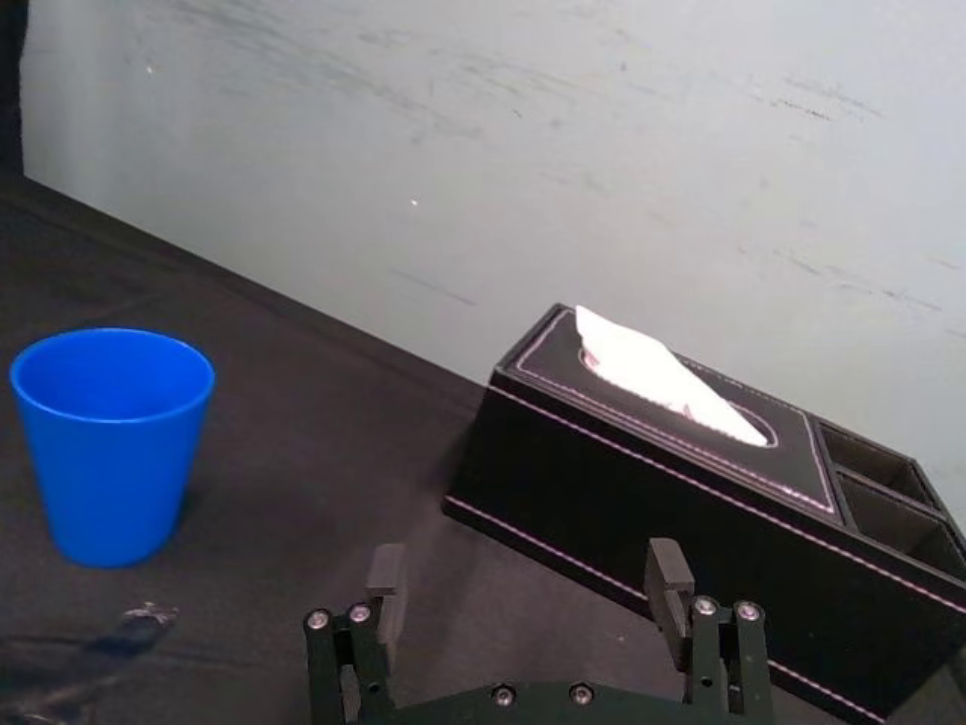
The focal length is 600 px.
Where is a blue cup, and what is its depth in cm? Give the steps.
Pixel: (112, 399)
Edge pixels: (100, 328), (158, 549)
Apparent size = sqrt((158 - 100)**2 + (549 - 328)**2) = 228 px
Real size ~ 9.3 cm
Depth = focal length * real size / apparent size = 600 * 9.3 / 228 = 24.5 cm
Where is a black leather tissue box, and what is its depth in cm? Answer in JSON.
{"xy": [820, 524], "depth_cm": 25.6}
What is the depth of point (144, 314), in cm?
39.9
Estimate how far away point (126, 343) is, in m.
0.24
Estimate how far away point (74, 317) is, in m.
0.37
